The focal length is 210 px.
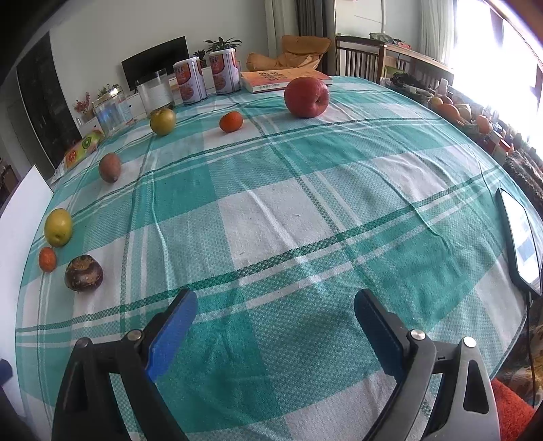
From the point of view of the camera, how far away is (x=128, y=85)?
1.66 metres

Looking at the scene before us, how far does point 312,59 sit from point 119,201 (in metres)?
1.86

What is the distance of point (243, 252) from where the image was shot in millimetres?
147

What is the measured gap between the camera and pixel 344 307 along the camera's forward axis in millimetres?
117

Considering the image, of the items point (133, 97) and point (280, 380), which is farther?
point (133, 97)

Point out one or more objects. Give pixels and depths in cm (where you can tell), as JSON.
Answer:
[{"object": "tangerine", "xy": [230, 121], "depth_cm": 25.3}, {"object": "phone", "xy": [520, 243]}, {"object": "dark brown fruit", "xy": [83, 273]}, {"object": "yellow apple", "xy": [58, 227]}, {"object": "red apple", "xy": [307, 96], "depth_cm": 24.1}]

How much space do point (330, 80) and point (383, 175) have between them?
375 mm

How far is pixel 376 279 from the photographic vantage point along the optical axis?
126 millimetres

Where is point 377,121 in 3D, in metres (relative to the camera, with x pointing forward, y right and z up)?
(0.274, 0.167, 0.182)

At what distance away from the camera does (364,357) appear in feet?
0.32

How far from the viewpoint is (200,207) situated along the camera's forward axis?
180 mm

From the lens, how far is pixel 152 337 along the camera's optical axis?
0.219 feet

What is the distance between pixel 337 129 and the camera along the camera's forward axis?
9.96 inches

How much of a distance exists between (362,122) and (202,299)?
12.33 inches

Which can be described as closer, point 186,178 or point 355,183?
point 355,183

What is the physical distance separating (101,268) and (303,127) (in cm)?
29.0

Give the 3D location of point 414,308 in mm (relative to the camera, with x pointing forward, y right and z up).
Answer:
(110, 93, -50)

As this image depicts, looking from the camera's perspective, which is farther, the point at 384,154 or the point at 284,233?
the point at 384,154
